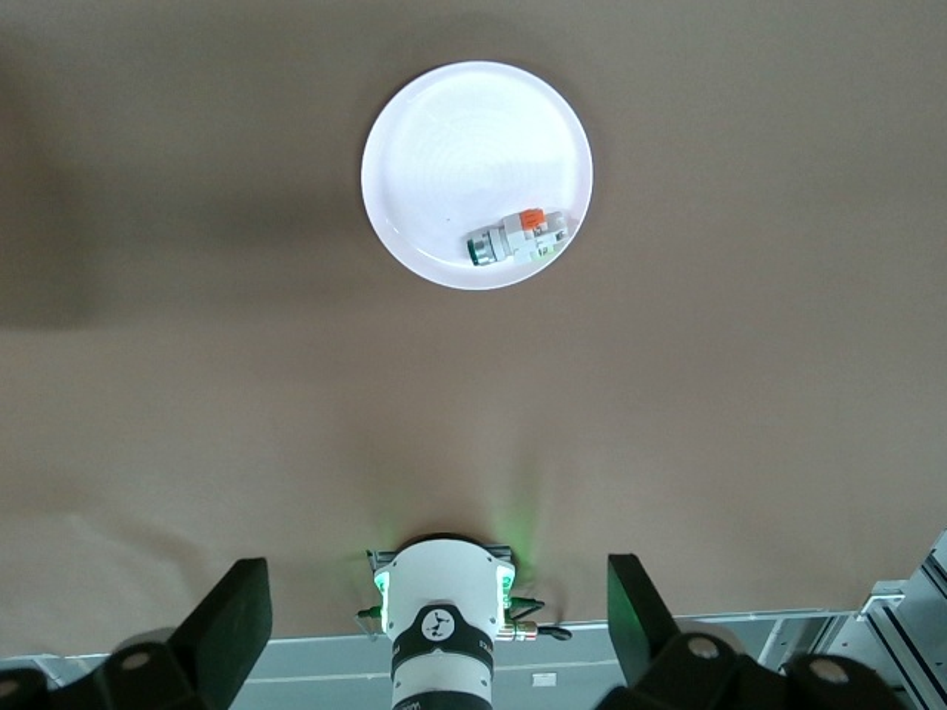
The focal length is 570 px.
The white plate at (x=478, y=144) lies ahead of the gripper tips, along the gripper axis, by 31.5 cm.
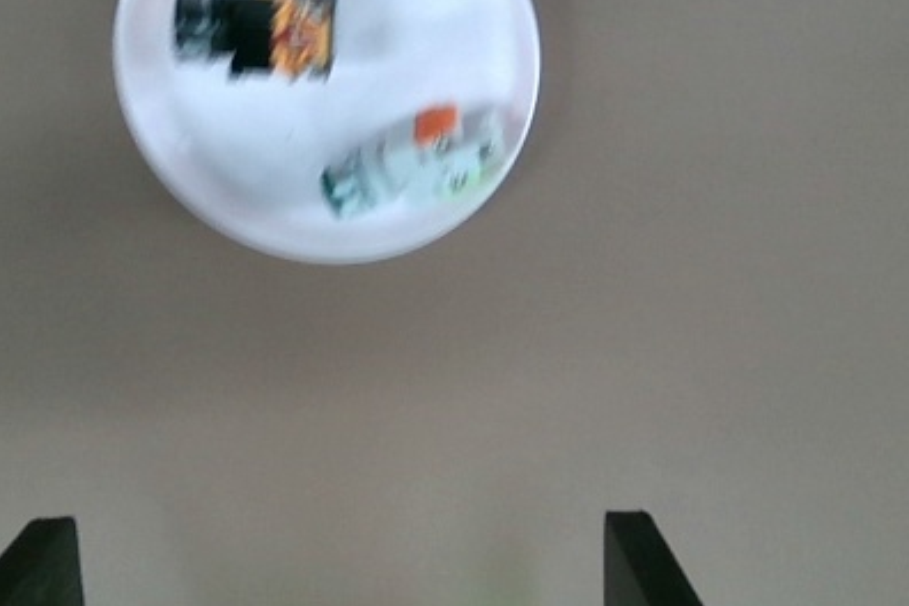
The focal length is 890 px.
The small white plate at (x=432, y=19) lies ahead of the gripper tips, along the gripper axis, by 24.1 cm.
